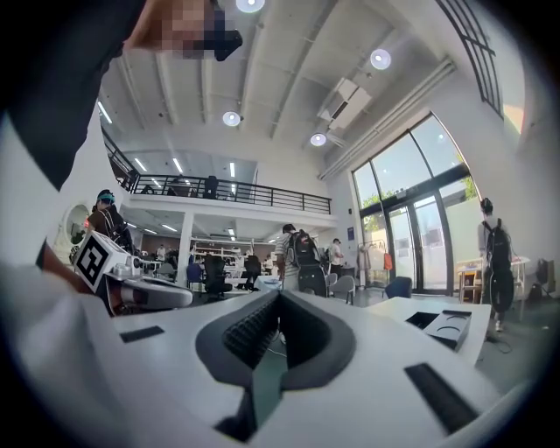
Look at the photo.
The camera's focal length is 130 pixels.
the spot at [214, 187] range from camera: 4.3 m.
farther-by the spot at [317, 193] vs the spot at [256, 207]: 1.5 m.
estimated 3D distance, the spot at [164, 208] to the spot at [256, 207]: 3.0 m.
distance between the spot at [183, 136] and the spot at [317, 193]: 6.6 m.
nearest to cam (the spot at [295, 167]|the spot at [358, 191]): The spot at [358, 191].
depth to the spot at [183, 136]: 4.5 m.
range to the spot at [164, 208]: 3.3 m.
